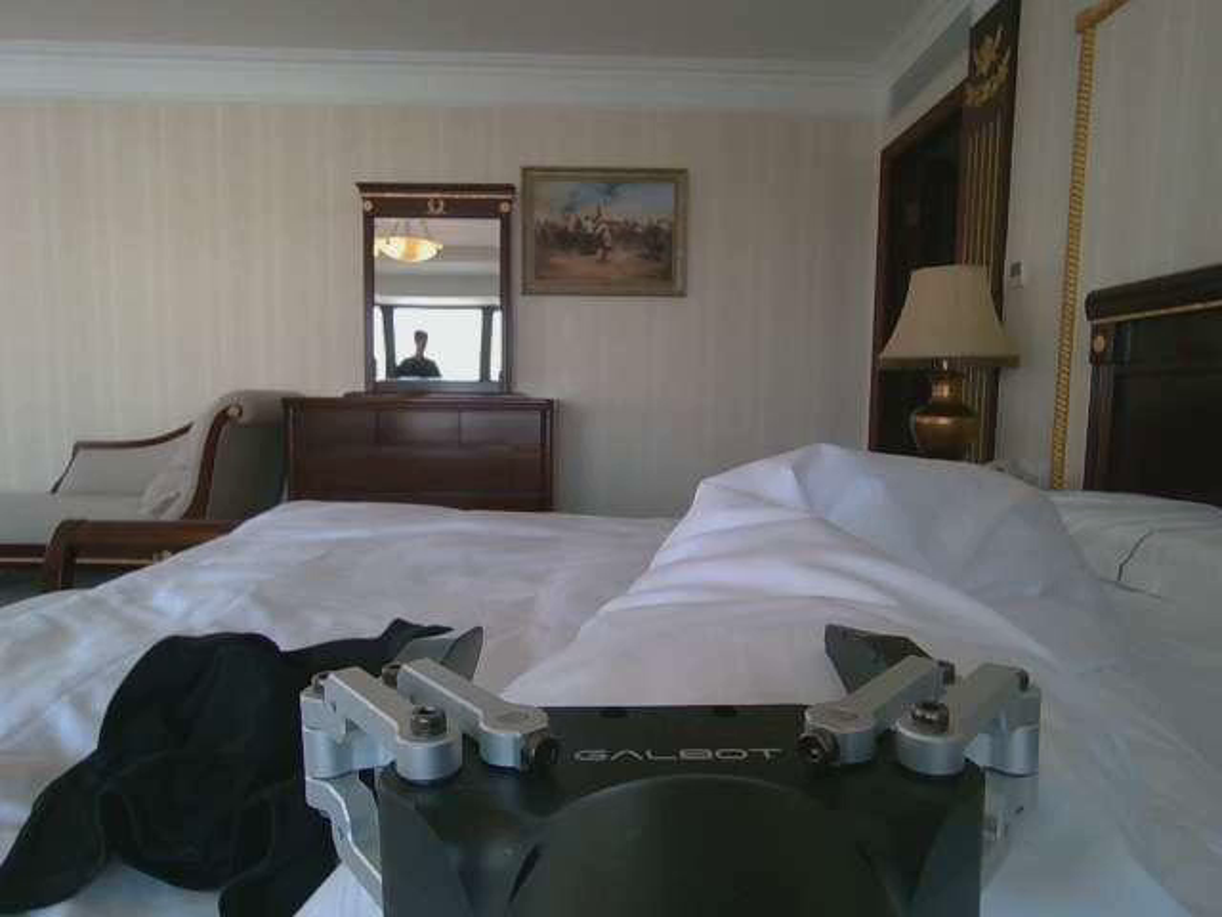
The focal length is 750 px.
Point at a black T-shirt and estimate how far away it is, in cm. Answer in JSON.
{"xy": [422, 367], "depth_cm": 358.6}
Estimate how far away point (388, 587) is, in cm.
104.4
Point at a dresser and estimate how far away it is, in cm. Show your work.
Pixel: (443, 449)
Edge pixels: (288, 447), (551, 453)
Span in the image = sqrt((551 - 288)^2 + (453 - 447)^2) = 263 px
Physical span: about 111.1 cm
Depth = focal length * physical span / span in the image = 750 * 111.1 / 263 = 316.8 cm
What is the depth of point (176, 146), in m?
3.483
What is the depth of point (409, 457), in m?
3.175
